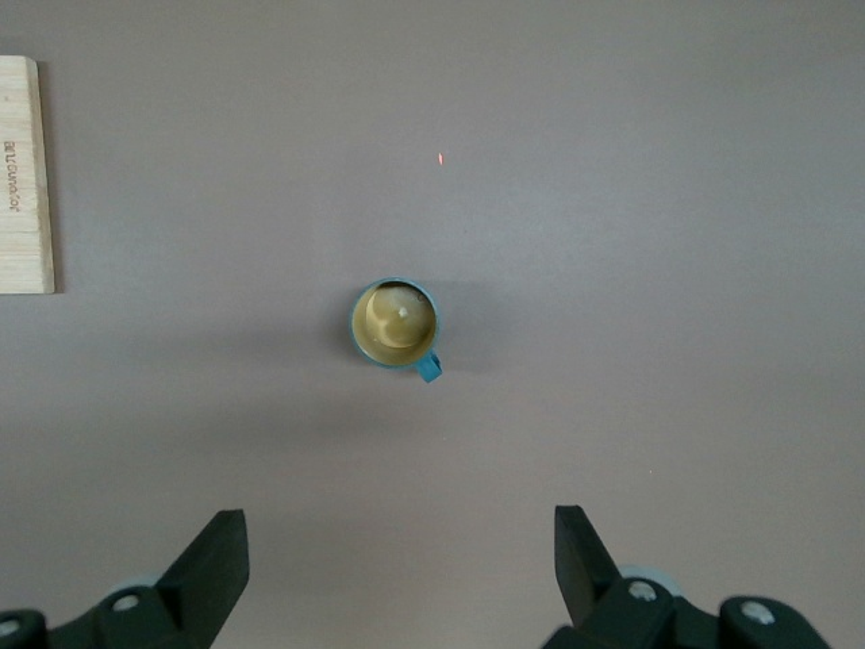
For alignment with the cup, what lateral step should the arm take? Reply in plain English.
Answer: Seen from the wrist camera, the cup is offset from the fingertips by 2.9 cm to the left.
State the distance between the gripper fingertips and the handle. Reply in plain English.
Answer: Measured at the fingertips, my distance to the handle is 36.8 cm.
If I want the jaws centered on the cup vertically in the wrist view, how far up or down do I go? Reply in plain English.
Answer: The TCP, moving up or down in the tool frame to center on the cup, needs to go 2.6 cm up.
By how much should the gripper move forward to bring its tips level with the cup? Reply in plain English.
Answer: The approach-axis offset between the TCP and the cup is 40.5 cm.
